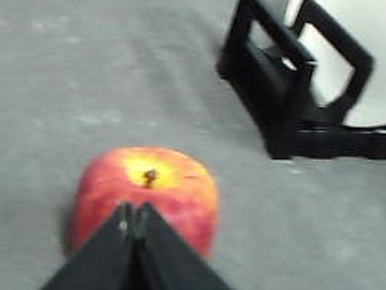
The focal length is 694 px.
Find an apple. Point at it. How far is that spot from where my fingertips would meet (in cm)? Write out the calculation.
Where the fingertips would meet: at (133, 225), depth ≈ 13.3 cm
Apple: at (147, 191), depth ≈ 32.6 cm
Forward = object depth - fingertip depth = 32.6 - 13.3 = 19.3 cm
Right of the fingertips ≈ 0.6 cm
Down from the fingertips ≈ 2.3 cm
Total distance = √(forward² + right² + down²) = √(19.3² + 0.6² + 2.3²) = 19.4 cm
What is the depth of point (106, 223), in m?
0.120
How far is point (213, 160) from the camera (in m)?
0.469
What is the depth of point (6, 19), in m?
0.585
